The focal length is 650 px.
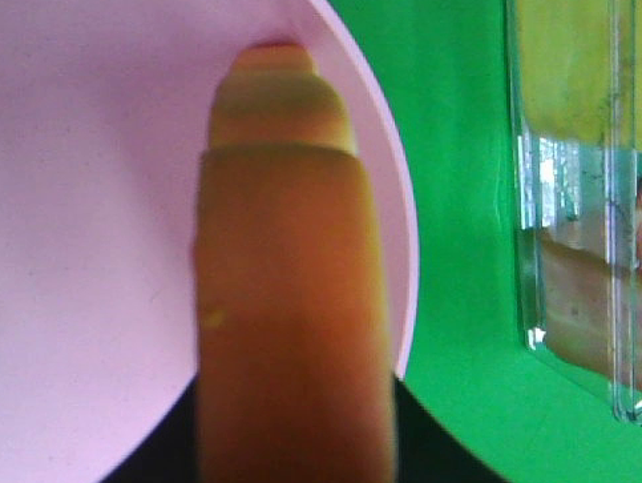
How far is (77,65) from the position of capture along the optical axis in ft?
0.52

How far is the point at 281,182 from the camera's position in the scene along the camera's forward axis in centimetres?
6.6

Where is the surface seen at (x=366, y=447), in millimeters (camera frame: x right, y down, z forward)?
(4, 20, 64)

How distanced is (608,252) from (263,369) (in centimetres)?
18.3

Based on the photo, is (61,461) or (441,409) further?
(441,409)

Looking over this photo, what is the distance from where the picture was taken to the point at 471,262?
249 mm

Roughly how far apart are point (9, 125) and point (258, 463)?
126 mm

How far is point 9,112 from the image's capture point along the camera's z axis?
0.506 feet

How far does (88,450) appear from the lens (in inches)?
7.23

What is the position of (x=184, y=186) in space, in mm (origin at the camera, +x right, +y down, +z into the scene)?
(-38, -15, 181)

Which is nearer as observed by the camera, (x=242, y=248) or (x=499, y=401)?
(x=242, y=248)

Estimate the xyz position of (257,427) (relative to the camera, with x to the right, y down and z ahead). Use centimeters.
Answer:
(-0.6, 1.7, 6.2)

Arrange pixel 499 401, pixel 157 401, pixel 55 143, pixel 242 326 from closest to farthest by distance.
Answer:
pixel 242 326, pixel 55 143, pixel 157 401, pixel 499 401

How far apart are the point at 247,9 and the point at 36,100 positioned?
0.06 meters

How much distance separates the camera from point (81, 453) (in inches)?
7.20

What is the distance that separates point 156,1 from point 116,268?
2.78 inches

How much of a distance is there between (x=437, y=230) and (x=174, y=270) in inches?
3.89

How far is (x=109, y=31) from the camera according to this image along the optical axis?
162 millimetres

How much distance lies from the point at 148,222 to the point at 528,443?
19.7cm

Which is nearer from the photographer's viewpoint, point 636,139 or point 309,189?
point 309,189

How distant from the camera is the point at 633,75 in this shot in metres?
0.19

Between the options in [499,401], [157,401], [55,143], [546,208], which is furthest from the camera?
[499,401]

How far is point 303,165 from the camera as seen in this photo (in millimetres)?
68
